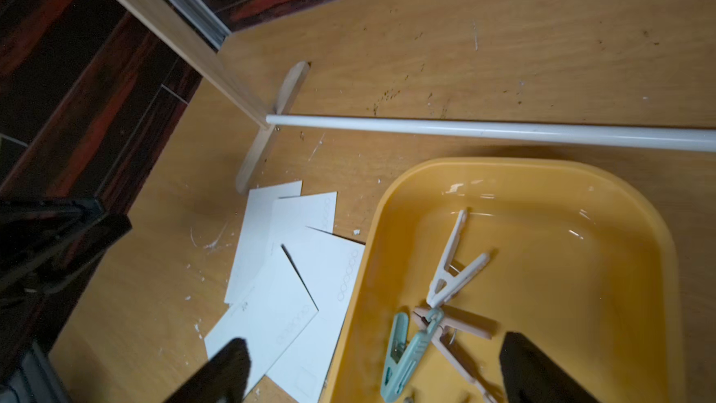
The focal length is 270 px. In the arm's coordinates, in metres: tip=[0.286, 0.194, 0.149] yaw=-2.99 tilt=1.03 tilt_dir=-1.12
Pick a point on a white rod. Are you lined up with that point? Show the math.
White rod: at (635, 137)
Going straight down, the gripper lands at: (449, 354)
Error right in the picture ≈ 0.148 m
Error up in the picture ≈ 0.128 m
Picture right, in the arm's axes = (cos(yaw), sin(yaw)) = (cos(-2.99), sin(-2.99)) = (-0.989, -0.151)
Picture up, in the arm's axes = (-sin(yaw), cos(yaw)) = (0.151, -0.989)
Move = error right * picture right + error up * picture up = 0.148 * (-0.989, -0.151) + 0.128 * (0.151, -0.989) = (-0.127, -0.149) m
Goal = tip + move = (0.286, 0.194) + (-0.127, -0.149) = (0.159, 0.045) m
Length of the move = sqrt((-0.127)^2 + (-0.149)^2) = 0.196 m
Lined up (within 0.02 m)? 0.196 >= 0.02, so no
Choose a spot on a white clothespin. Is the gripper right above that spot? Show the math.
White clothespin: at (445, 284)
Going straight down, the gripper lands at: (449, 354)
Error right in the picture ≈ 0.001 m
Error up in the picture ≈ 0.047 m
Picture right, in the arm's axes = (cos(yaw), sin(yaw)) = (cos(-2.99), sin(-2.99)) = (-0.989, -0.151)
Picture up, in the arm's axes = (-sin(yaw), cos(yaw)) = (0.151, -0.989)
Move = error right * picture right + error up * picture up = 0.001 * (-0.989, -0.151) + 0.047 * (0.151, -0.989) = (0.006, -0.047) m
Goal = tip + move = (0.286, 0.194) + (0.006, -0.047) = (0.292, 0.147) m
Length of the move = sqrt(0.006^2 + (-0.047)^2) = 0.047 m
Lined up (within 0.02 m)? 0.047 >= 0.02, so no
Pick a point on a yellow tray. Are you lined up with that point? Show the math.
Yellow tray: at (576, 282)
Going straight down, the gripper lands at: (449, 354)
Error right in the picture ≈ 0.089 m
Error up in the picture ≈ 0.041 m
Picture right, in the arm's axes = (cos(yaw), sin(yaw)) = (cos(-2.99), sin(-2.99)) = (-0.989, -0.151)
Picture up, in the arm's axes = (-sin(yaw), cos(yaw)) = (0.151, -0.989)
Move = error right * picture right + error up * picture up = 0.089 * (-0.989, -0.151) + 0.041 * (0.151, -0.989) = (-0.082, -0.054) m
Goal = tip + move = (0.286, 0.194) + (-0.082, -0.054) = (0.204, 0.140) m
Length of the move = sqrt((-0.082)^2 + (-0.054)^2) = 0.098 m
Lined up (within 0.02 m)? 0.098 >= 0.02, so no
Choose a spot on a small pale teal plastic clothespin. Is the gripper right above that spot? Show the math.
Small pale teal plastic clothespin: at (402, 359)
Going straight down, the gripper lands at: (449, 354)
Error right in the picture ≈ -0.033 m
Error up in the picture ≈ -0.003 m
Picture right, in the arm's axes = (cos(yaw), sin(yaw)) = (cos(-2.99), sin(-2.99)) = (-0.989, -0.151)
Picture up, in the arm's axes = (-sin(yaw), cos(yaw)) = (0.151, -0.989)
Move = error right * picture right + error up * picture up = -0.033 * (-0.989, -0.151) + (-0.003) * (0.151, -0.989) = (0.032, 0.008) m
Goal = tip + move = (0.286, 0.194) + (0.032, 0.008) = (0.318, 0.202) m
Length of the move = sqrt(0.032^2 + 0.008^2) = 0.033 m
Lined up (within 0.02 m)? 0.033 >= 0.02, so no
